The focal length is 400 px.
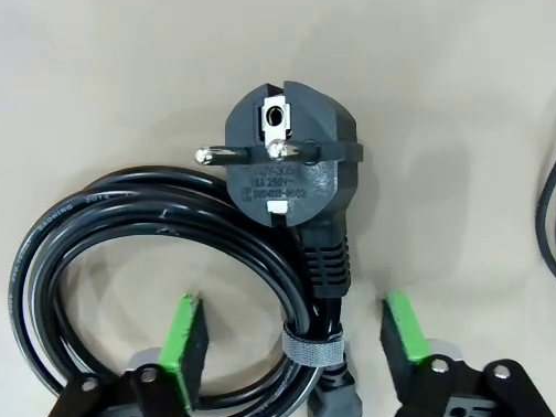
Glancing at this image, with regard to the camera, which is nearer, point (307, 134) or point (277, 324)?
point (307, 134)

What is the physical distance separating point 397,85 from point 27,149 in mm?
135

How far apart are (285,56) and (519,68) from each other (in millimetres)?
89

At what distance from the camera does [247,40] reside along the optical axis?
0.121 meters

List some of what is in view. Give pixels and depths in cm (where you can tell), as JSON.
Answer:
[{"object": "grey strap", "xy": [311, 351], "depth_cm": 13.2}, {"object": "coiled black power cord", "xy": [108, 212]}]

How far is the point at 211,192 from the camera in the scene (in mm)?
128

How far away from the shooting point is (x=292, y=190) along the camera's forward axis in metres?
0.098

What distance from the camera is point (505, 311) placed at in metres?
0.160

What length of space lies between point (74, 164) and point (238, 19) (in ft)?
0.250

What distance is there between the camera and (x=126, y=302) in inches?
5.84

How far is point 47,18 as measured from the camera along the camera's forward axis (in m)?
0.113

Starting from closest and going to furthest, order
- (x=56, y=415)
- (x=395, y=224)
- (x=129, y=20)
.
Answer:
(x=56, y=415) → (x=129, y=20) → (x=395, y=224)

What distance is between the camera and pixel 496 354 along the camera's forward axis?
16.9cm

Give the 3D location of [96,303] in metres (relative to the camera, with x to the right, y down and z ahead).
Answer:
(-0.074, 0.039, 0.148)

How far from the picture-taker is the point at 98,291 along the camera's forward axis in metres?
0.146

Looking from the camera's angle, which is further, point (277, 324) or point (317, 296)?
point (277, 324)

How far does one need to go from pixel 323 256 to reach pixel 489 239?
76 mm

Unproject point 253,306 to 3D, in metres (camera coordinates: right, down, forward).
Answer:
(-0.010, 0.038, 0.151)
